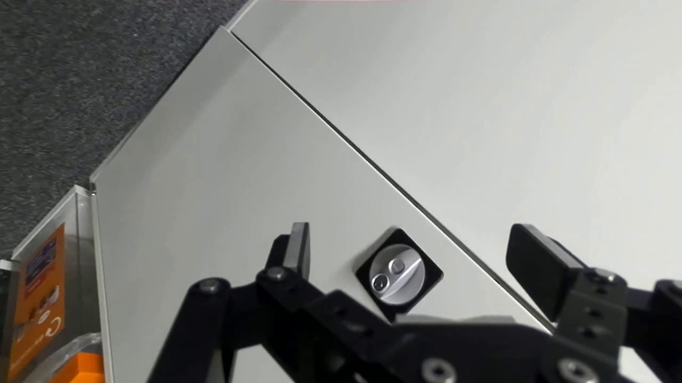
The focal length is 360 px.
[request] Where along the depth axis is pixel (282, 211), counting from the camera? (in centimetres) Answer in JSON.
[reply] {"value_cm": 60.8}
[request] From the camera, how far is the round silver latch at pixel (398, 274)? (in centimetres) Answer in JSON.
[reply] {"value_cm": 43.3}
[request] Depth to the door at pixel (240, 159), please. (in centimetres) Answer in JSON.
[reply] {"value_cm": 73.6}
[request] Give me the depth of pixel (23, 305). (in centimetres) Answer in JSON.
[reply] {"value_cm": 98.1}
